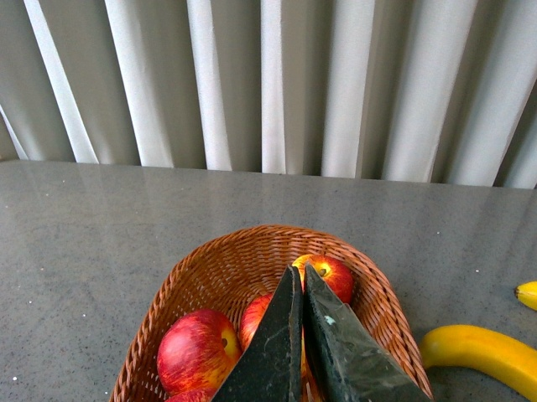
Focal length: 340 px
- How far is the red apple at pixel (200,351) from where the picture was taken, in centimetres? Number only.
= 25.3
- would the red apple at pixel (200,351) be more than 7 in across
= no
